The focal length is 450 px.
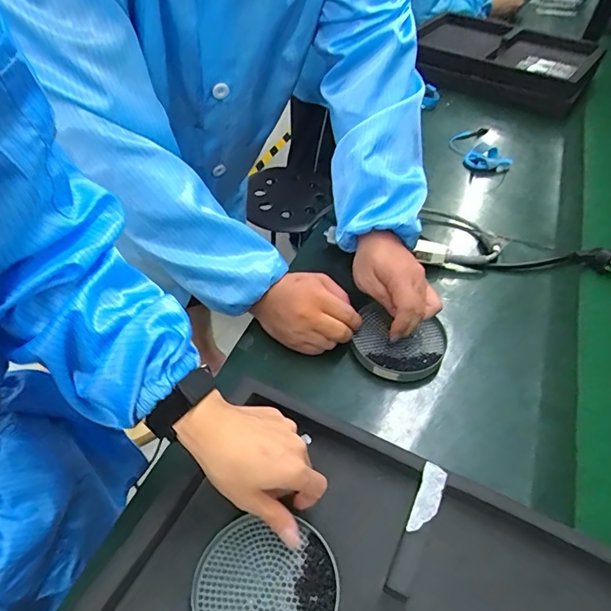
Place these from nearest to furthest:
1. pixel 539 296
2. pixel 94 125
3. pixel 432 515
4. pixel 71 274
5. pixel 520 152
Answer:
pixel 71 274, pixel 432 515, pixel 94 125, pixel 539 296, pixel 520 152

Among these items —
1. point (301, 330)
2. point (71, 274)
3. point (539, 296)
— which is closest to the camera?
point (71, 274)

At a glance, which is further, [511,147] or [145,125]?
[511,147]

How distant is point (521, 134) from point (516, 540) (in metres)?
0.827

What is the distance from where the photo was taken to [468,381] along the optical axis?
0.517 m

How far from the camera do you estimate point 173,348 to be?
12.74 inches

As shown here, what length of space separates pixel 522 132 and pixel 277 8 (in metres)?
0.647

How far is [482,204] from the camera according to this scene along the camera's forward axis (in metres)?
0.775

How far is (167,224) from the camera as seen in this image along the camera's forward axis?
0.477 m

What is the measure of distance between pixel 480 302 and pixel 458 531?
1.058 feet

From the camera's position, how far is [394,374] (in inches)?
19.88

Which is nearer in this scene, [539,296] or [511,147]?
[539,296]

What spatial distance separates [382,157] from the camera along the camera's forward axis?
540 millimetres

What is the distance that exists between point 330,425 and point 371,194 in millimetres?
268

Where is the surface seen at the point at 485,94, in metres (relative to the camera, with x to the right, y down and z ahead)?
(0.414, -0.485, 1.031)

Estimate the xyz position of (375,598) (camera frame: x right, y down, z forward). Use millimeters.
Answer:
(57, 240, 362)

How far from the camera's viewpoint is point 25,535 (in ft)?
1.067

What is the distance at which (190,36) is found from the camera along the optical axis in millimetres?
485

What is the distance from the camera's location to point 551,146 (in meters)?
0.864

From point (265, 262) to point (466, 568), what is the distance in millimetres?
360

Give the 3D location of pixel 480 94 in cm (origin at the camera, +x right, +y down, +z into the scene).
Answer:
(40.7, -49.2, 104.4)

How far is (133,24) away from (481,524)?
57.2 cm
